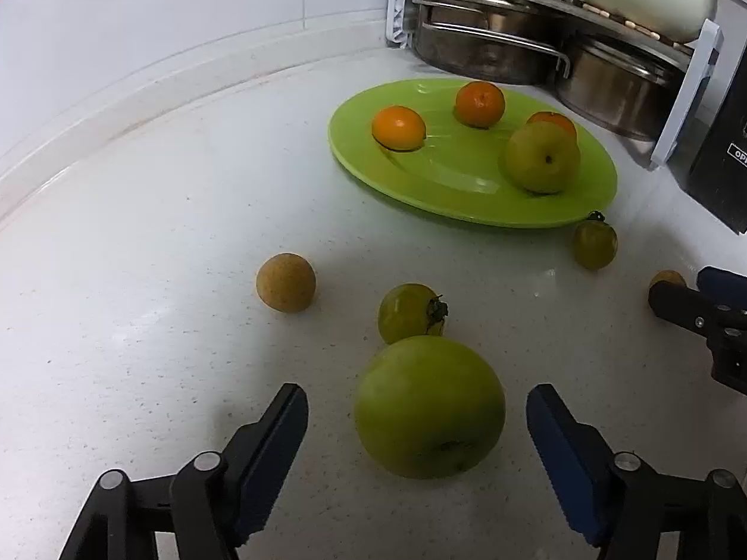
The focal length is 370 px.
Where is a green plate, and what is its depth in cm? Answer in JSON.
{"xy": [458, 198], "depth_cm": 20.8}
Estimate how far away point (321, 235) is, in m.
0.200
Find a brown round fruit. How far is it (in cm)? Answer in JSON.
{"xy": [286, 282], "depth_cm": 15.4}
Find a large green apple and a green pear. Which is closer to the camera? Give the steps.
Large green apple: at (428, 406), depth ~ 10.2 cm
Green pear: at (541, 158), depth ~ 20.5 cm
Depths: 10.2 < 20.5
Closer: large green apple
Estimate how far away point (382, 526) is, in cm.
11.5
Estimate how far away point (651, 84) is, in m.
0.282
